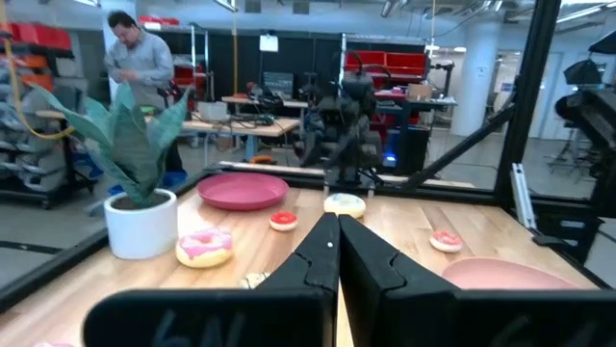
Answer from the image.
Where, left or right, would the pink donut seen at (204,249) be in a top-bottom flipped copy of the picture?
A. right
B. left

B. left

Should the camera pan right to bring the pink donut to the centre of the shot?
A. no
B. yes

A. no

